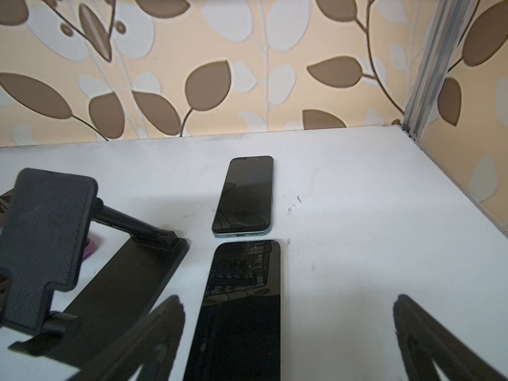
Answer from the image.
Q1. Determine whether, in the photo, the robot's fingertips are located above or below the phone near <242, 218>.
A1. Below

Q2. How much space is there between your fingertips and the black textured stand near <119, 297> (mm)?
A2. 192 mm

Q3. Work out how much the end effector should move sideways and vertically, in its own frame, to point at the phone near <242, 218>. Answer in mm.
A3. Left by 57 mm and down by 65 mm

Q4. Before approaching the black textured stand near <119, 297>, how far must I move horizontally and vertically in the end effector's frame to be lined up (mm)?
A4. Left by 156 mm and down by 87 mm

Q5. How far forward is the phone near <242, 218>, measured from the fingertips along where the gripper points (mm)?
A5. 158 mm

